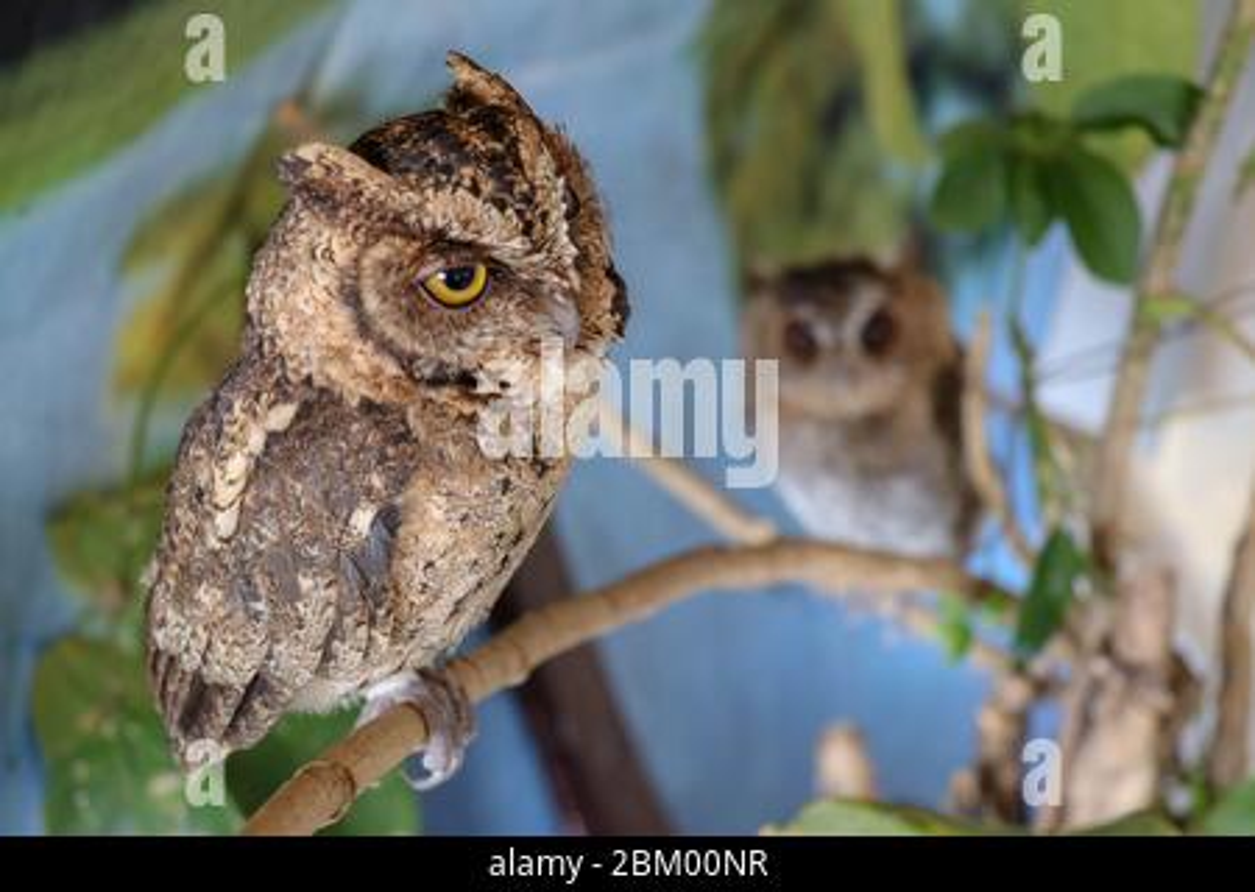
[request] I want to know how far the tree branch at pixel (581, 628) is from the camera. [cm]
[reply] Somewhere near 73.0 centimeters.
[request] Work out how far the spot at pixel (230, 673) is from the camera's viewpoint. [cm]
[reply] I'd estimate 57.4 centimeters.
[request] What is the depth value of the owl at pixel (375, 422), in cm?
[reply] It's 55.0 centimeters away.
[request] Does the spot at pixel (1150, 614) fall at a range of less than 150 centimeters from the camera? Write 1 for yes and 0 for no.
[reply] 1
[request] Estimate depth: the spot at pixel (20, 402). [cm]
[reply] The spot at pixel (20, 402) sits about 76.4 centimeters away.
[request] Camera-to-spot at pixel (536, 238) range, in cm?
[reply] 51.3 centimeters or so.
[request] How long would a straight line from the tree branch at pixel (581, 628) to the owl at pixel (375, 422) be, in cm?
[reply] Straight line: 19.7 centimeters.
